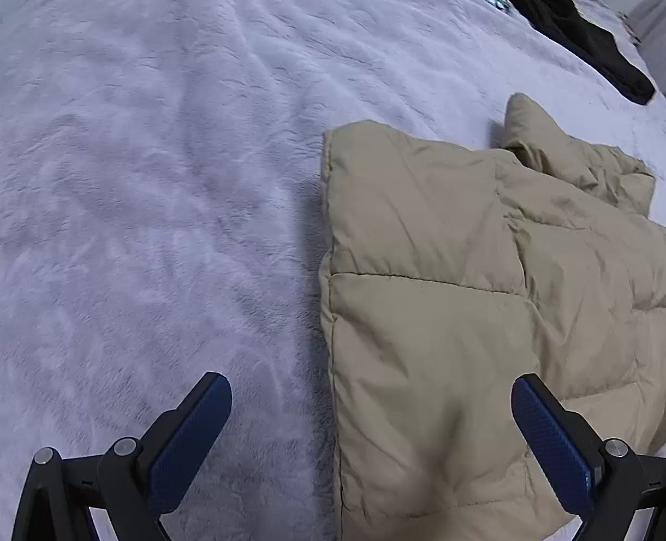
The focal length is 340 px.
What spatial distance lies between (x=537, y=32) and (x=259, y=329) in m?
0.663

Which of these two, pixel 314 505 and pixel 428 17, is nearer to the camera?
pixel 314 505

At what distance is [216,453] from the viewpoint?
15.5cm

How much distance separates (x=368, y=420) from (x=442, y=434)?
0.037 meters

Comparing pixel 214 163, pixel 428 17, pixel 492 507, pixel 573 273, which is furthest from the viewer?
pixel 428 17

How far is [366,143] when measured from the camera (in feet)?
0.558

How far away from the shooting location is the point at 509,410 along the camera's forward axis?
14.7 centimetres

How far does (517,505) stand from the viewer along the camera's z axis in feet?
0.454

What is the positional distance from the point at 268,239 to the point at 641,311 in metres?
0.300

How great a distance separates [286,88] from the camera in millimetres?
248

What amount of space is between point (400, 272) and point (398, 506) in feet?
0.364

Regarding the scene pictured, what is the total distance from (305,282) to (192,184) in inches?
4.18

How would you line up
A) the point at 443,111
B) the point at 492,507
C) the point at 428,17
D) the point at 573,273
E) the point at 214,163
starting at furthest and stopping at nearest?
1. the point at 428,17
2. the point at 443,111
3. the point at 214,163
4. the point at 573,273
5. the point at 492,507

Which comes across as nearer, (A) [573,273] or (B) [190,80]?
(A) [573,273]

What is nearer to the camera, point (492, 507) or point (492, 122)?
point (492, 507)

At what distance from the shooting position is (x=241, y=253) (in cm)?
20.6

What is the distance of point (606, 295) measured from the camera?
17.7cm

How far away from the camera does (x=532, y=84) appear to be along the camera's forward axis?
36.6cm

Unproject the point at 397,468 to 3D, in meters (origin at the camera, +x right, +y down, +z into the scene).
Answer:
(0.026, 0.087, 0.128)

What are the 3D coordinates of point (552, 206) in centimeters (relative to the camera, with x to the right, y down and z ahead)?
(15.0, -4.6, 19.5)

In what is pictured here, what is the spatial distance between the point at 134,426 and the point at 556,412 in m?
0.193

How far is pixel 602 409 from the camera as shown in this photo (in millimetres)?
155

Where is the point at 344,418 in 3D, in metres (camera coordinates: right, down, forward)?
(0.004, 0.063, 0.134)
